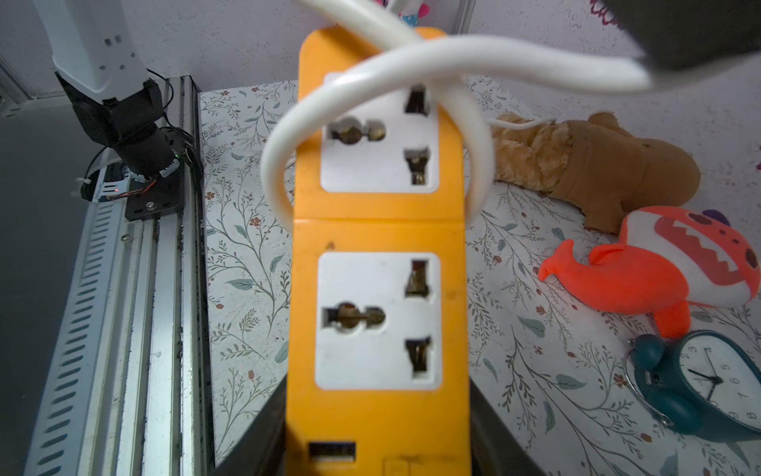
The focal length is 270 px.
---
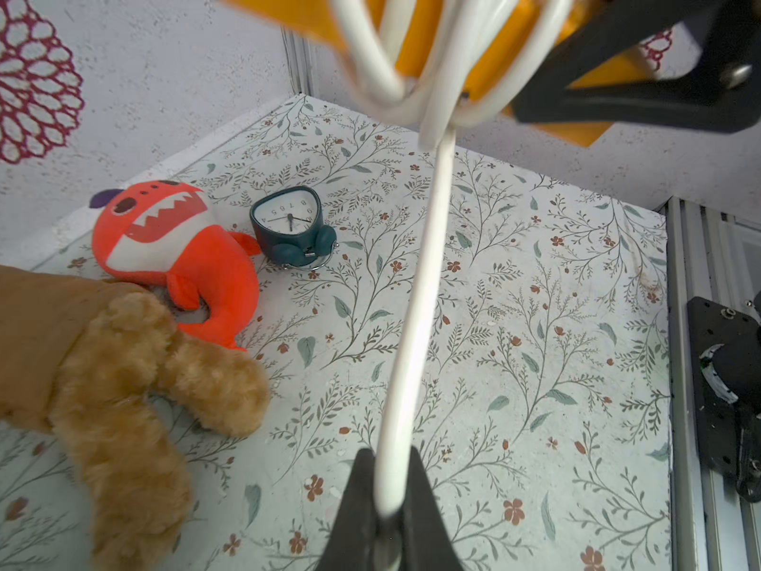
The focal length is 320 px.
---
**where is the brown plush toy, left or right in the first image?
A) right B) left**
A)

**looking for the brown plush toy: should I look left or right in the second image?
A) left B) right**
A)

